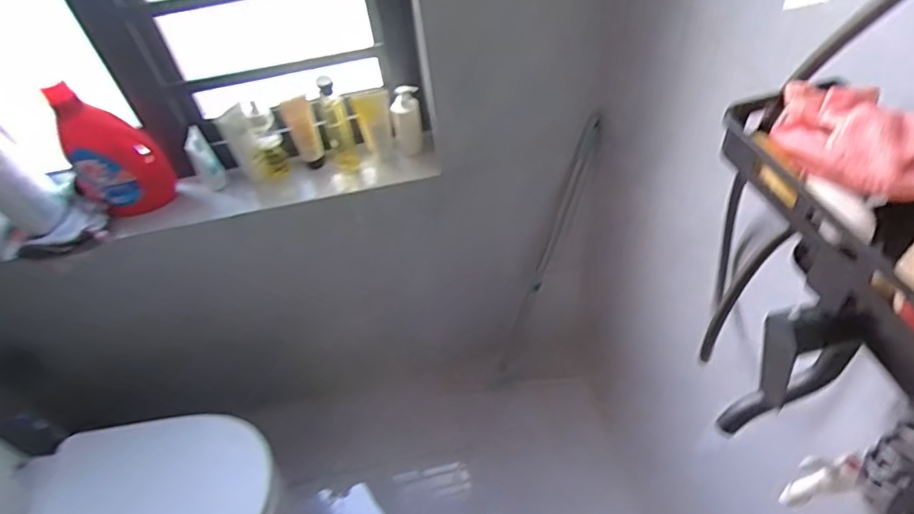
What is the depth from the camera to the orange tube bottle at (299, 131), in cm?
120.8
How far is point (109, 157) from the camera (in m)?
1.056
